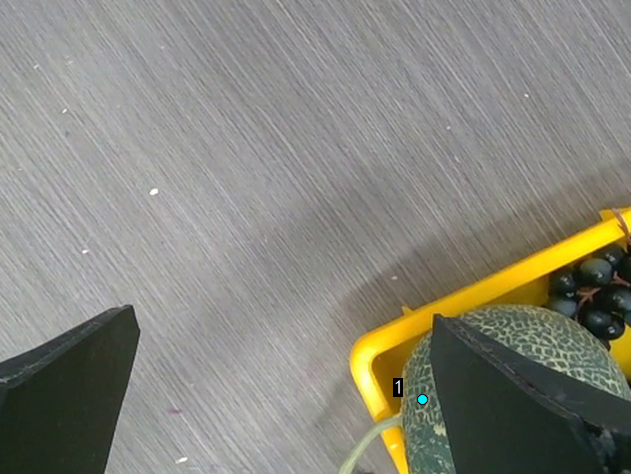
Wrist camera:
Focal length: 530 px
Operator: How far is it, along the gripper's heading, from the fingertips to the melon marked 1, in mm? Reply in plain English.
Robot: The axial distance from the jaws to the melon marked 1 is 31 millimeters.
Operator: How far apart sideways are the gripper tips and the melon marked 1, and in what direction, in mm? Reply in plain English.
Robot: The lateral shift required before the jaws line up with the melon marked 1 is 66 millimeters to the right.
